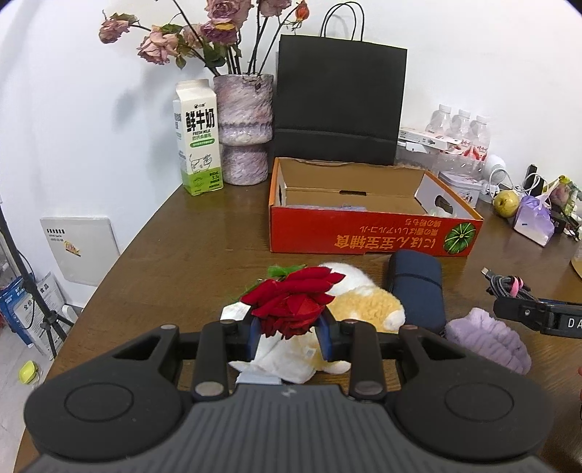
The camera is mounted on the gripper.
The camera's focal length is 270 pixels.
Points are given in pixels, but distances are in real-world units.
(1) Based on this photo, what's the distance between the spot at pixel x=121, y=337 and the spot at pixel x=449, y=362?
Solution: 29.3 centimeters
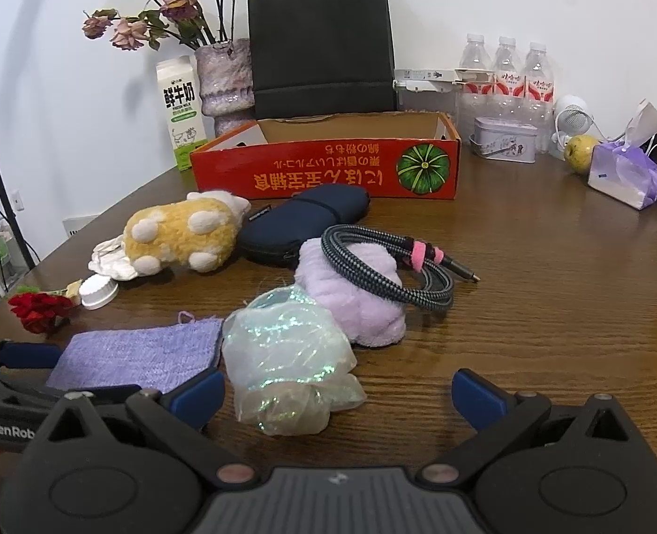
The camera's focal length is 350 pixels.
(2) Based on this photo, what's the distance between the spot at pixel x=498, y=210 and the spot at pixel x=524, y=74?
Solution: 38.2 centimeters
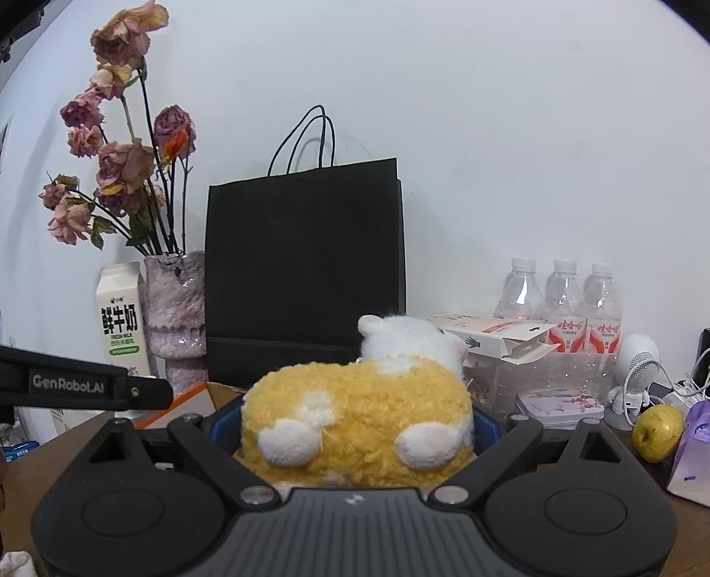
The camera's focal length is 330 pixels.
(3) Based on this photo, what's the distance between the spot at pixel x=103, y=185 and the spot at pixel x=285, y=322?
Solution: 29.7 centimeters
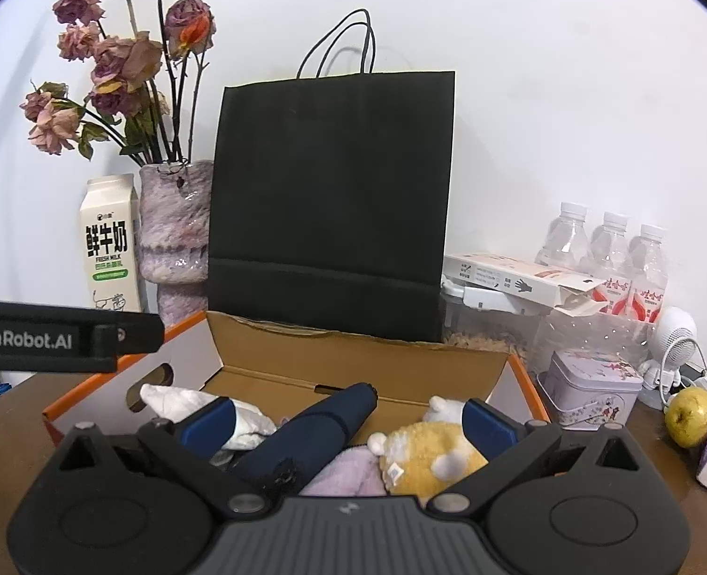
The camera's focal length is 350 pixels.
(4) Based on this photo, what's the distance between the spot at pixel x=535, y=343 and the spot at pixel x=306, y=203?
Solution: 26.8 centimeters
